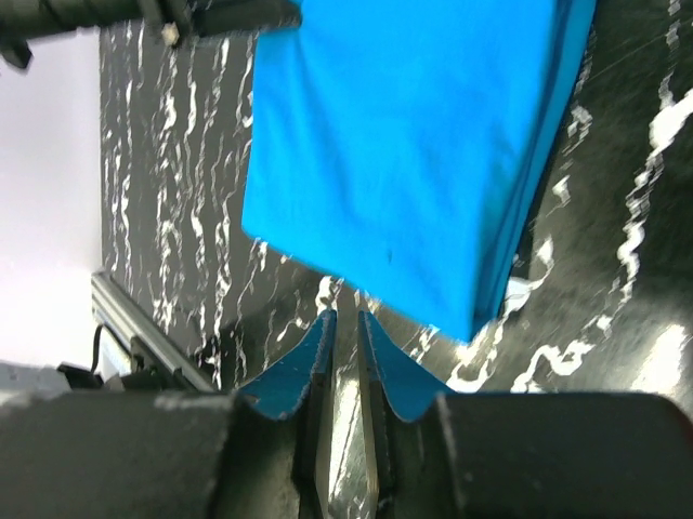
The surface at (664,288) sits 7.6 in from the camera.
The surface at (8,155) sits 24.5 in from the camera.
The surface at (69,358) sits 32.1 in from the camera.
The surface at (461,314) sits 8.8 in from the camera.
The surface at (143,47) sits 20.4 in from the camera.
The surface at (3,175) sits 24.8 in from the camera.
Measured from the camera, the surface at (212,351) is 19.6 in away.
